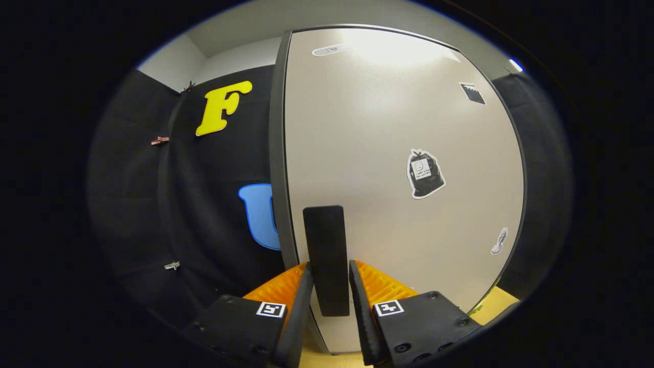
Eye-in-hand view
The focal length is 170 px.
more remote of the shoe cabinet door at pixel x=388, y=127 and the flat black vertical handle at pixel x=325, y=240: the shoe cabinet door
the shoe cabinet door at pixel x=388, y=127 to the flat black vertical handle at pixel x=325, y=240 straight line: 125 mm
direct distance the surface at x=441, y=228–the surface at x=422, y=109: 144 mm
estimated 3D distance, the surface at x=302, y=126 to the surface at x=425, y=250: 186 mm
the surface at x=386, y=227 depth estimate: 142 mm
Euclidean distance the surface at x=390, y=94 to the surface at x=386, y=129: 50 mm
the surface at x=441, y=228 distance to camera: 142 mm
the surface at x=422, y=109 range from camera: 138 mm
